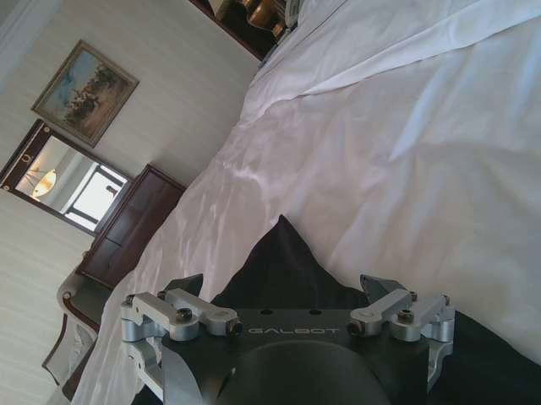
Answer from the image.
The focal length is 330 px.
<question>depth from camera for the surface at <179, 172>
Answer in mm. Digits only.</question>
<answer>3394</answer>
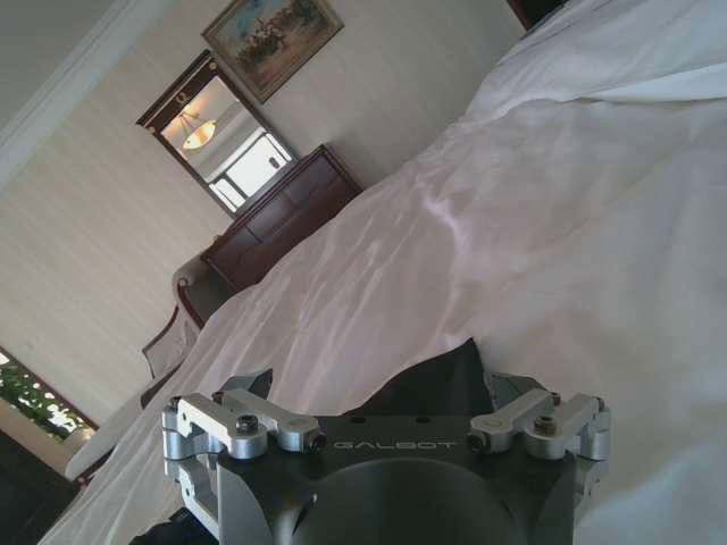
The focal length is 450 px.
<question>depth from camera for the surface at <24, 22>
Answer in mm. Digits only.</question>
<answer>2466</answer>
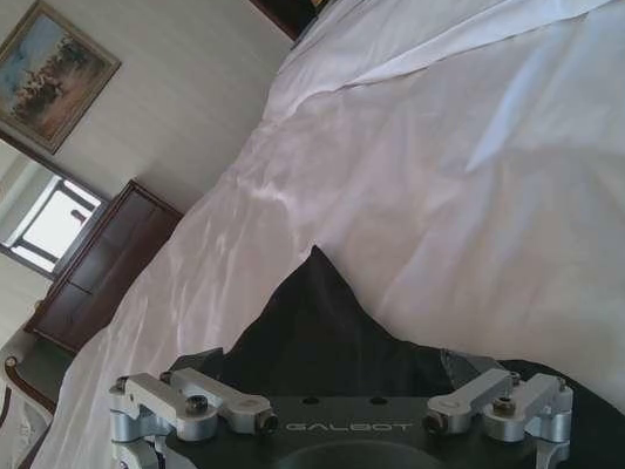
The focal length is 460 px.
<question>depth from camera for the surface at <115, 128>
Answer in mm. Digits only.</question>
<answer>3191</answer>
